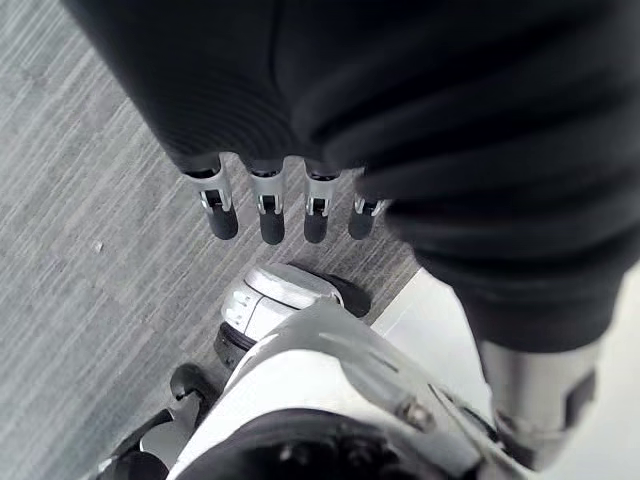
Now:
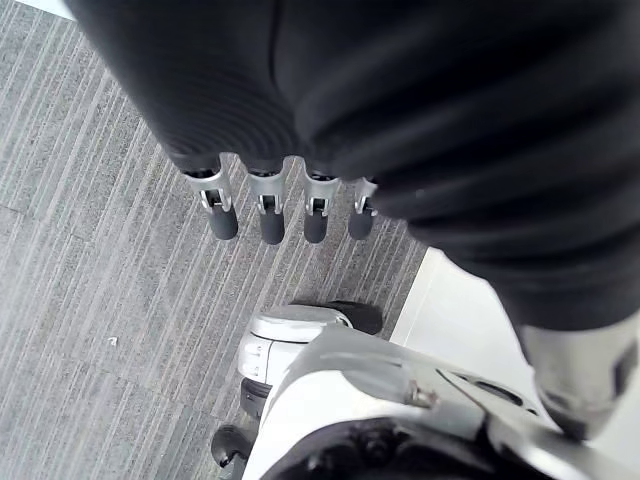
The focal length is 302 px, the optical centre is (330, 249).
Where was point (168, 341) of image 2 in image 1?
[154, 264]
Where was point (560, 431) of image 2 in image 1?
moved
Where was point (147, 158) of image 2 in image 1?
hidden
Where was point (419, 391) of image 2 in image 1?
moved
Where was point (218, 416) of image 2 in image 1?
[186, 351]
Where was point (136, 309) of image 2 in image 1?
[129, 221]
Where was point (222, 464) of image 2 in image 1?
[178, 397]
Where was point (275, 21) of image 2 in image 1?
on the gripper
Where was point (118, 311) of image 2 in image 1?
[110, 218]
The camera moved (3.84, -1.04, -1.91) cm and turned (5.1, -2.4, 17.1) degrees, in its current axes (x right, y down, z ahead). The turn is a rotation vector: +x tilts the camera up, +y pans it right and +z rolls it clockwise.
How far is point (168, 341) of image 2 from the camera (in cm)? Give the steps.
Match in image 1: (154, 264)
Lens distortion: small
With the camera's turn undone = (154, 264) rotated by (-5.1, 2.4, -17.1) degrees = (184, 339)
Parallax in x = 184 − 168 = 16 px
Pixels from centre = 184 − 330 = -146 px
Depth = (focal length × move right − pixels from centre × move ahead) / parallax = (302 × 3.84 − (-146) × (-1.91)) / 16 = (1159.68 − 278.86) / 16 = 880.82 / 16 = 55.1 cm
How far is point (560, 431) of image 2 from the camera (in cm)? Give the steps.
Match in image 1: it moved, so can't triangulate
Depth ≈ 9.6 cm
